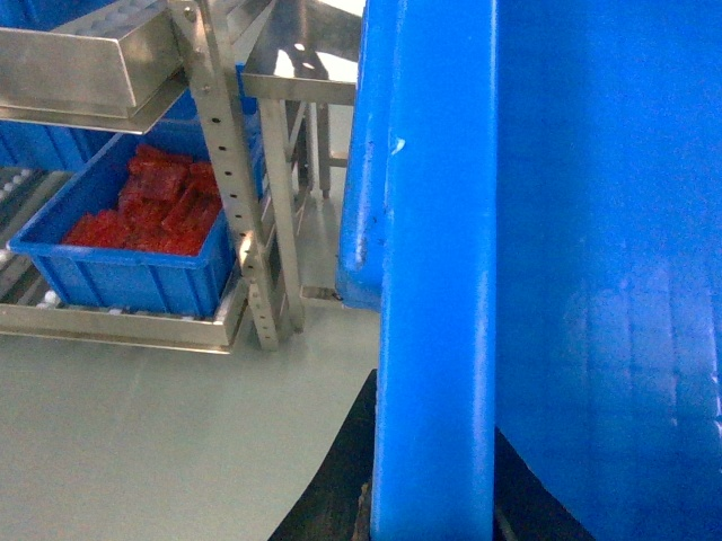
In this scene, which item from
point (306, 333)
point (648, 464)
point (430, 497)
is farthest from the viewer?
point (306, 333)

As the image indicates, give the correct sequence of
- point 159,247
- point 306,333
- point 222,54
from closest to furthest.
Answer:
point 222,54, point 159,247, point 306,333

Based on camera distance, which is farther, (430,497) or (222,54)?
(222,54)

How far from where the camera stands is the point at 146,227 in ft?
3.303

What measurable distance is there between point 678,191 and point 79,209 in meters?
1.095

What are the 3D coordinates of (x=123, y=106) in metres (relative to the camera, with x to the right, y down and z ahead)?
(-0.284, -0.199, 0.520)

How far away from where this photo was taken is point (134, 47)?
49.8 cm

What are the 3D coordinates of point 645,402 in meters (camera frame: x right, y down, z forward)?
(0.129, 0.058, 0.214)

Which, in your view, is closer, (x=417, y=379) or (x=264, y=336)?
(x=417, y=379)

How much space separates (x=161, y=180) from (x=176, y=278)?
35.7cm

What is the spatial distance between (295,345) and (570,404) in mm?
1148

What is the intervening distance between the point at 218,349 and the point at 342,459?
3.197ft

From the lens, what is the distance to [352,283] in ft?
0.266

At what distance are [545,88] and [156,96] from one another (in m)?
0.514

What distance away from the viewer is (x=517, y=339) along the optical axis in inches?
8.53

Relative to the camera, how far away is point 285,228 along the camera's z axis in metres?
0.989

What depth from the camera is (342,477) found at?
0.065 meters

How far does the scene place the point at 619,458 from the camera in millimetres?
208

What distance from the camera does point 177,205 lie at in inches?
41.68

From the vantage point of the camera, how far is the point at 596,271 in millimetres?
223

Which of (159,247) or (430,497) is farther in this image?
(159,247)

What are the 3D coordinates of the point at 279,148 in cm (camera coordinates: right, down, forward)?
(-16.7, -23.8, 82.5)

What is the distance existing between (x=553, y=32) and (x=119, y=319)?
940mm
